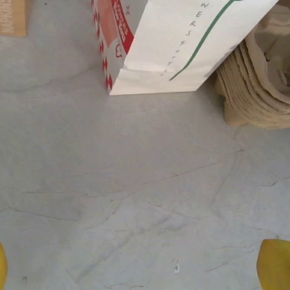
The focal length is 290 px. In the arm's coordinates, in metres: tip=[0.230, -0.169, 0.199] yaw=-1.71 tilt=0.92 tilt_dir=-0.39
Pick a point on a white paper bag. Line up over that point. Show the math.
White paper bag: at (193, 24)
Spot straight below the gripper: (64, 270)
Error right in the image: about 0.073 m
Error up in the image: about 0.180 m
Image right, in the arm's axes = (cos(yaw), sin(yaw)) = (cos(-1.71), sin(-1.71)) = (-0.139, -0.990)
Image up, in the arm's axes = (-sin(yaw), cos(yaw)) = (0.990, -0.139)
Move = error right * image right + error up * image up = 0.073 * (-0.139, -0.990) + 0.180 * (0.990, -0.139) = (0.168, -0.097) m
New position = tip + move = (0.230, -0.169) + (0.168, -0.097) = (0.398, -0.266) m
Length of the move = sqrt(0.168^2 + (-0.097)^2) = 0.194 m
Lined up before moving (within 0.02 m)? 0.194 >= 0.02, so no
